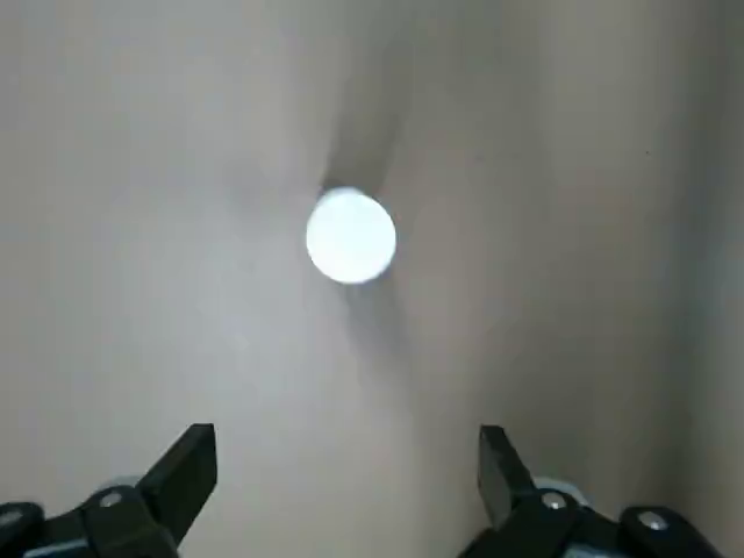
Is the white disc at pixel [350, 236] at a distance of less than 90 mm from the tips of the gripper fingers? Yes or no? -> no
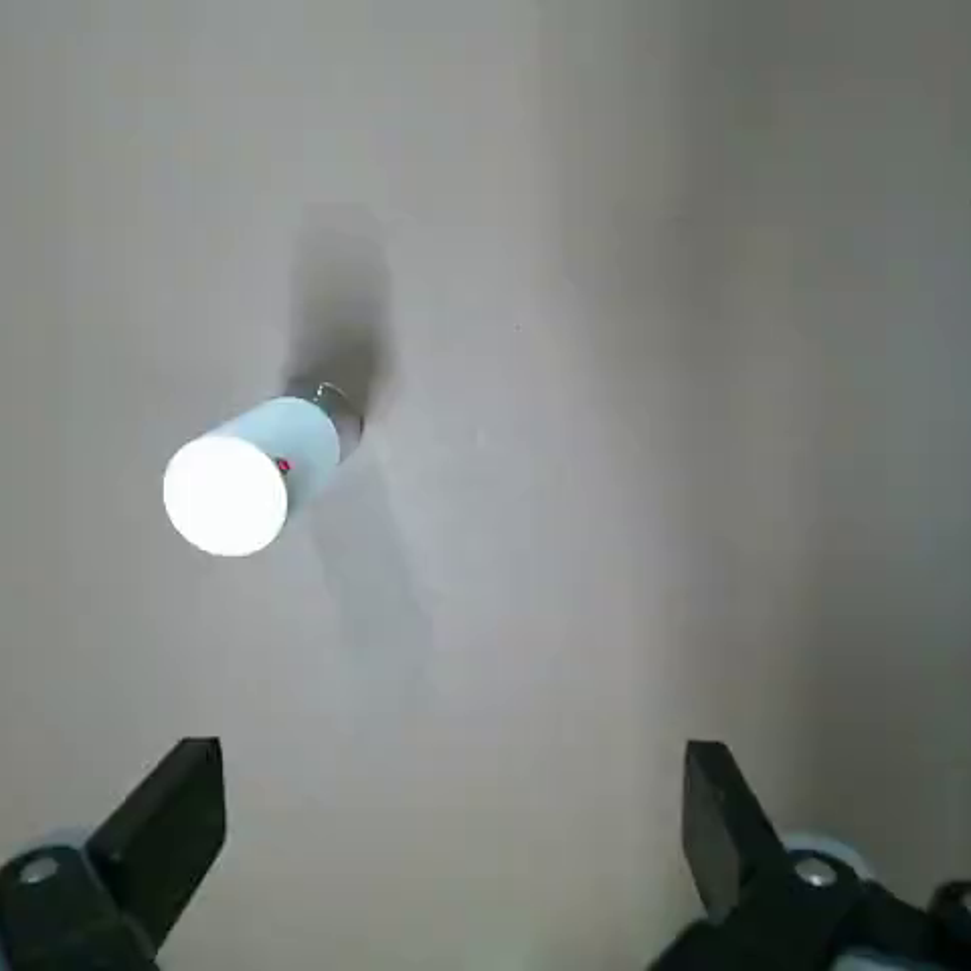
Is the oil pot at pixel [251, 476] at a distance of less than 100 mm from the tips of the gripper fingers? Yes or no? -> no
